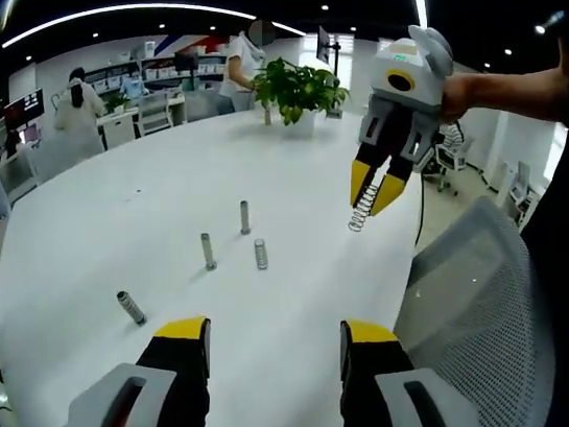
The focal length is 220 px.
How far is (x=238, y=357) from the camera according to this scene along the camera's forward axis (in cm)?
19.3

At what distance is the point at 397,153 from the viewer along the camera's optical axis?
197 millimetres

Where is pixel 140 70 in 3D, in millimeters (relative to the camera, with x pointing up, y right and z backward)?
(3508, -3432, -3633)

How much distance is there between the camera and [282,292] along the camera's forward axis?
10.64 inches

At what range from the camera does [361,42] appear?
410.8 centimetres

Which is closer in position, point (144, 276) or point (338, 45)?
point (144, 276)

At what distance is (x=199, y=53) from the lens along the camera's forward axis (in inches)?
170.20

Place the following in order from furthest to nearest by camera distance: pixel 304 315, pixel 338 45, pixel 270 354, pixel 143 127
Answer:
pixel 143 127, pixel 338 45, pixel 304 315, pixel 270 354

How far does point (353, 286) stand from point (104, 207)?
54.8 centimetres

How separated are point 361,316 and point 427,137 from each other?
8.68 inches

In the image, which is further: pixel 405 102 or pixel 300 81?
pixel 300 81

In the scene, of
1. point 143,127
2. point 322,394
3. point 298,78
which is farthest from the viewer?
point 143,127

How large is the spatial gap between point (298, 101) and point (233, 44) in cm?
102.3

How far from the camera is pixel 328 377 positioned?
0.179 meters

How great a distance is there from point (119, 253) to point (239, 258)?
0.214 meters

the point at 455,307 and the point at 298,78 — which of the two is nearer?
the point at 455,307

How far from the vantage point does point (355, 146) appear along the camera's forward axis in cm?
84.7

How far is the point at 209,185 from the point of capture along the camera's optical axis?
49.5 cm

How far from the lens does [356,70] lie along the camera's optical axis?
14.876 ft

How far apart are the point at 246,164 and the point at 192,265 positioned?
379mm

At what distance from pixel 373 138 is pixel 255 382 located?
0.914ft

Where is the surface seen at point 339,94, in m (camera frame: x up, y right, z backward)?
(0.477, 0.223, -0.772)

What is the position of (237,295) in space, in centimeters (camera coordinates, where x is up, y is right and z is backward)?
(-10.4, -5.9, -26.0)
